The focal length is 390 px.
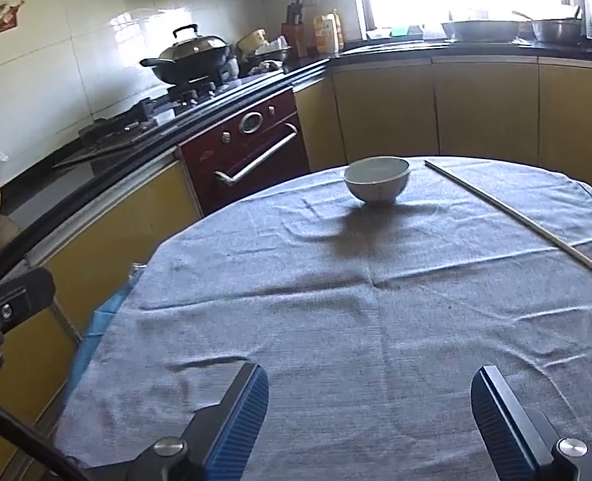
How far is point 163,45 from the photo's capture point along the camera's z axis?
1.439m

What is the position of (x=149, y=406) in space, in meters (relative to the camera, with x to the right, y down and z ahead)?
(-0.170, 0.178, 0.383)

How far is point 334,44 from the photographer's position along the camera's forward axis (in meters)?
1.865

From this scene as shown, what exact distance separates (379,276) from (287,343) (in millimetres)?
144

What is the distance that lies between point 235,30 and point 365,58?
808 mm

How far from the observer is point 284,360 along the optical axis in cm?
39.5

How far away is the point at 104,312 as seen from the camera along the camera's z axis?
1.825 feet

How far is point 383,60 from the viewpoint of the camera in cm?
144.2

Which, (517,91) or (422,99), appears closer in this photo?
(517,91)

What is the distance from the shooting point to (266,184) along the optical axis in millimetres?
1158

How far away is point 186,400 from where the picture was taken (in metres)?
0.379

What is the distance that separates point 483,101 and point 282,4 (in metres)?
1.319

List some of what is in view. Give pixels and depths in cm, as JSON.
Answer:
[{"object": "long thin pale stick", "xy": [571, 249], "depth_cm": 40.9}, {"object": "grey cloth", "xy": [392, 327], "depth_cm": 39.5}, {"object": "white bowl", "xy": [377, 180], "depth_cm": 64.7}]

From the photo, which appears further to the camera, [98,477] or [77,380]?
[77,380]

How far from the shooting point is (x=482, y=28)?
128.5 cm

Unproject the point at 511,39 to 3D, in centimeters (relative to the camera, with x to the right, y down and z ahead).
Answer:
(85.8, -87.9, 129.4)

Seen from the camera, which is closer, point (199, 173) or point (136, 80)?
point (199, 173)

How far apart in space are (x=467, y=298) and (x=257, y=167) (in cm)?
82.3
